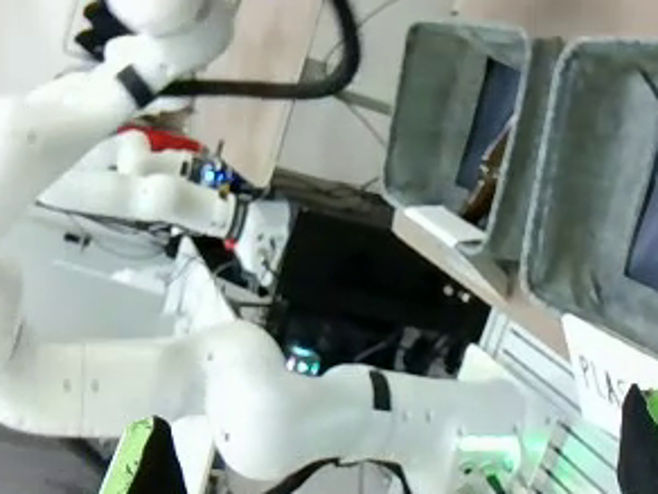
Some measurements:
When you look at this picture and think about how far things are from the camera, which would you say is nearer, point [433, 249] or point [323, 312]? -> point [433, 249]
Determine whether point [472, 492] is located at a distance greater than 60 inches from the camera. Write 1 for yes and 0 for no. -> 0
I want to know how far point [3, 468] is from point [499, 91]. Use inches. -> 178.7
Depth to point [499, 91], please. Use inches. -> 37.3
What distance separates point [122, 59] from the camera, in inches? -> 30.8
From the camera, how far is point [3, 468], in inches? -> 181.9
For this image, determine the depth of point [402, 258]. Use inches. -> 84.7
